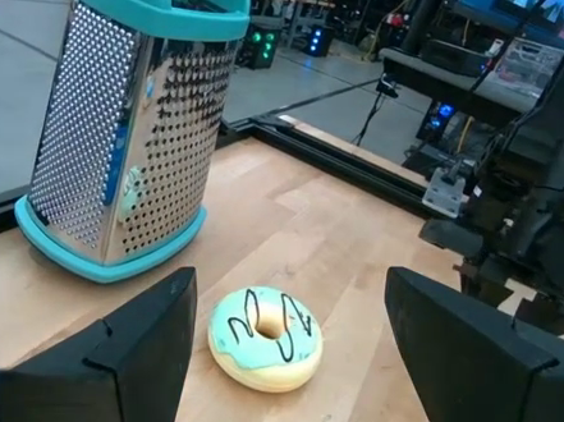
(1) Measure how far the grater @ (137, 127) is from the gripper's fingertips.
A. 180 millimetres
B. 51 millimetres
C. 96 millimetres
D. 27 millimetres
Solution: A.
